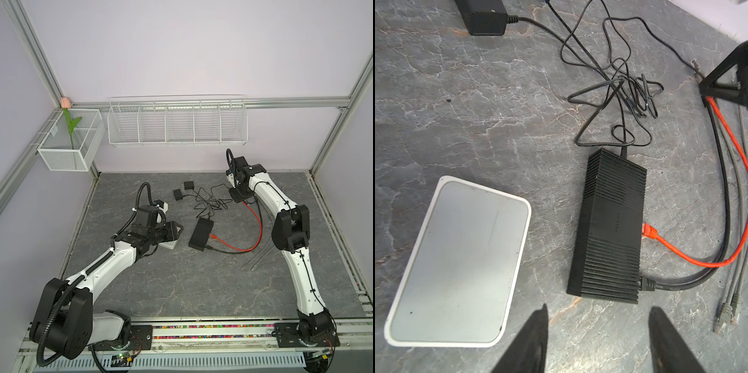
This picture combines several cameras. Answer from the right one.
How far does the arm still need to advance before the fingertips are even with the black ribbed switch located at x=609, y=227? Answer in cm. Roughly is fine.
12 centimeters
Question for the scene: gripper goes 3 centimeters ahead in its facing direction — is the white flat box located at x=459, y=261 still beyond it? (yes/no)
yes
Please say if the black ribbed switch located at x=609, y=227 is on the left or right of the tool.
right
Identify whether the white flat box located at x=459, y=261 is left or right of the gripper in the image.
left
